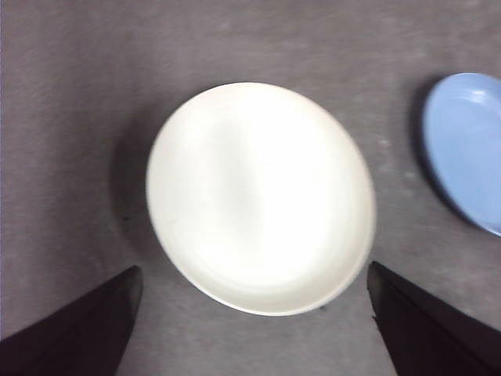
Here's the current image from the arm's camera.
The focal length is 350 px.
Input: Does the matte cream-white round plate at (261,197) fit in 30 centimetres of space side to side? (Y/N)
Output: Y.
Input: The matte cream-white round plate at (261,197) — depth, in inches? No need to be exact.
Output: 13 inches.
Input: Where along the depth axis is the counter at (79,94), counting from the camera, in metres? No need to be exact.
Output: 0.30 metres.
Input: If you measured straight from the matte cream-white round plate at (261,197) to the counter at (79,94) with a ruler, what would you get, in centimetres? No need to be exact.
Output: 18 centimetres.
